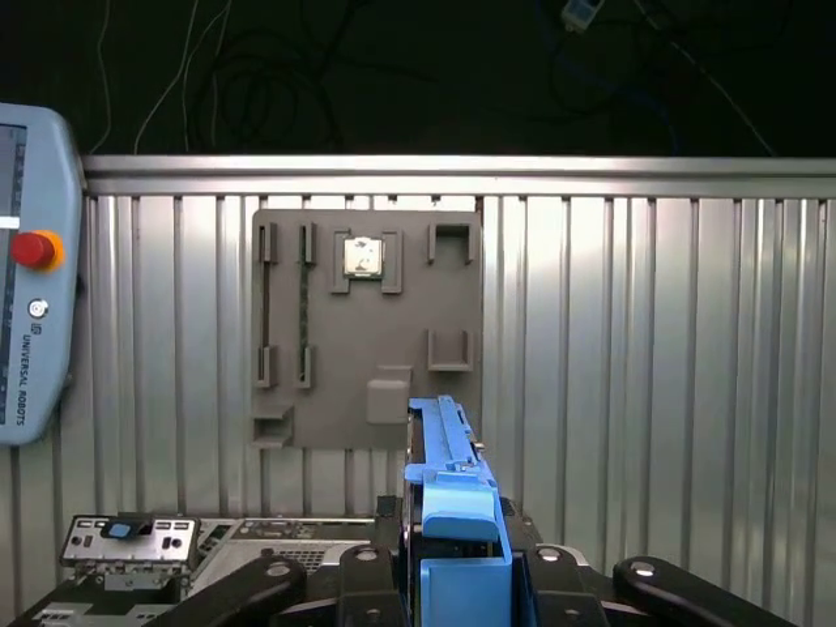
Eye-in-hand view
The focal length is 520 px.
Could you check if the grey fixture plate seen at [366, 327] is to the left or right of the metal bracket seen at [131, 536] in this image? right
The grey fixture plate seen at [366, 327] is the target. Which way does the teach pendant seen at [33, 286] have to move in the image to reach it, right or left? right
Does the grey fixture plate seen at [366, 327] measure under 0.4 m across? yes
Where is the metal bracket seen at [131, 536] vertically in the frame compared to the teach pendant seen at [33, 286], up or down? down
